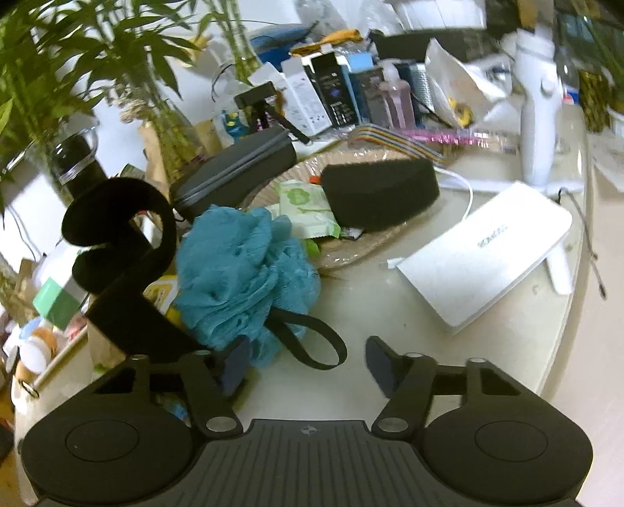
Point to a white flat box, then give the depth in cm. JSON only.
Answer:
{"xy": [488, 254], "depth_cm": 20.2}

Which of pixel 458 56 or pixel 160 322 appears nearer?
pixel 160 322

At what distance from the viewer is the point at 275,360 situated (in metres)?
0.23

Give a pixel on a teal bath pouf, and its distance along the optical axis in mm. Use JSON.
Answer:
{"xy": [244, 273], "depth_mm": 191}

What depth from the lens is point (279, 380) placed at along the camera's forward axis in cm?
22.1

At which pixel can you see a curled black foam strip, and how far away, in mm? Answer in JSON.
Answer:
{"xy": [117, 265], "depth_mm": 310}

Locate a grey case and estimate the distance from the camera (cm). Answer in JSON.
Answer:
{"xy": [234, 172], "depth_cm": 38.4}

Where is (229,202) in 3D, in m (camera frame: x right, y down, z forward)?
(-0.112, -0.097, 0.398)

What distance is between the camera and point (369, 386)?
7.67 inches

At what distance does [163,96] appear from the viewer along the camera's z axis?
458 mm

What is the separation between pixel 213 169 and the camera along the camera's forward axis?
0.39 metres

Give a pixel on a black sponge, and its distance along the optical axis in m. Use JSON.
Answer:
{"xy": [380, 193], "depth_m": 0.267}

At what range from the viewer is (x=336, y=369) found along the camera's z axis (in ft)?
0.70

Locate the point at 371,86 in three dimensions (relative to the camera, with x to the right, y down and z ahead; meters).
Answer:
(0.112, -0.330, 0.440)

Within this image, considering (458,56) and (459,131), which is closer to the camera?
(459,131)

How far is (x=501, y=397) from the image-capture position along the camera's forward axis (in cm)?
5.9

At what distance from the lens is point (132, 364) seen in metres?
0.08

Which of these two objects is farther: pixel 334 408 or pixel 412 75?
pixel 412 75

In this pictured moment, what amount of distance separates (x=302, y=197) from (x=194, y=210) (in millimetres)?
164

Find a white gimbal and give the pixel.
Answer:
(538, 98)

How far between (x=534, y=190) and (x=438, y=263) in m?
0.13

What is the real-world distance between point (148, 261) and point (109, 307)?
16.6cm

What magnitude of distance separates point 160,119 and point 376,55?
1.583 feet
